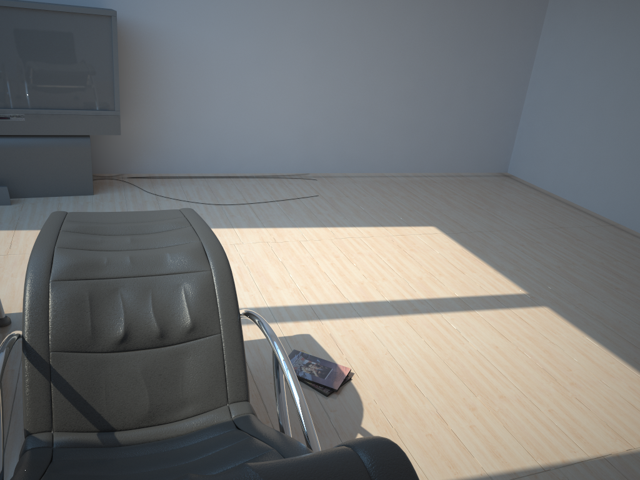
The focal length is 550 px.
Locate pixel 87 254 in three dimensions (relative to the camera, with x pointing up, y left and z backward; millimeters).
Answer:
(-52, 866, -2067)

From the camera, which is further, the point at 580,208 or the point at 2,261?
the point at 580,208

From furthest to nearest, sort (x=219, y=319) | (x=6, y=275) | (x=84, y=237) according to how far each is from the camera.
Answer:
(x=6, y=275) → (x=84, y=237) → (x=219, y=319)

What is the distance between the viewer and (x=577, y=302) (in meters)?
3.71

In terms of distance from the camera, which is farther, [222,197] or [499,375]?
[222,197]

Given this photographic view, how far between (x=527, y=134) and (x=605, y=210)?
137 cm

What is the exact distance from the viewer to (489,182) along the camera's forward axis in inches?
250

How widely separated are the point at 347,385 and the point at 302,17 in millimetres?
3709

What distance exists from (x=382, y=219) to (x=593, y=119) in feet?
8.16

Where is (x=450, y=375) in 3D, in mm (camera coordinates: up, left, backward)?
(-680, -658, -2787)

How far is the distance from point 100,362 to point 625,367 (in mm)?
2692

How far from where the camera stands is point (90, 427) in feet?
5.67

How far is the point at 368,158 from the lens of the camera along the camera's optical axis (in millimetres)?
5934

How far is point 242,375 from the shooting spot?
6.32ft

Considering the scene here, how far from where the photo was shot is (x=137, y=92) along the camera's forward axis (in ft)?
15.9

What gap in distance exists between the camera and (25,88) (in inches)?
163

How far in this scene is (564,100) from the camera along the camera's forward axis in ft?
19.1

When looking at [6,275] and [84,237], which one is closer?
[84,237]

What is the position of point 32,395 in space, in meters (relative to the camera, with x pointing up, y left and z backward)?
(-0.48, 0.88, -1.70)

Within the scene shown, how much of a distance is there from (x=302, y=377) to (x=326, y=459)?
1.72 meters

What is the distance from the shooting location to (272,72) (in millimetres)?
5211

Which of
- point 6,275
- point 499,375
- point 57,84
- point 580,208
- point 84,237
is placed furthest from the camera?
point 580,208

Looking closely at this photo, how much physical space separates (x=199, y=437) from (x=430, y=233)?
3250 mm
